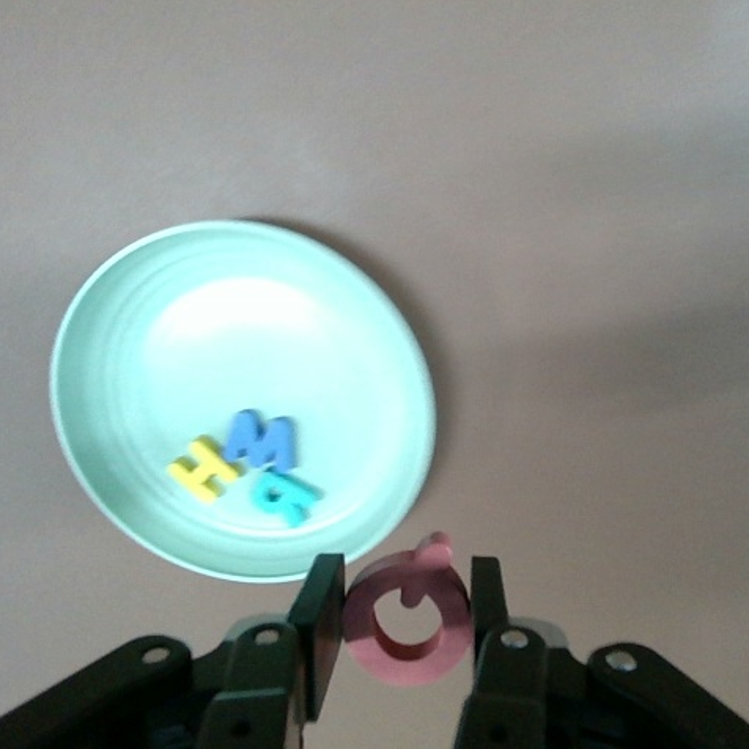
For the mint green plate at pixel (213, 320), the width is 0.199 metres.
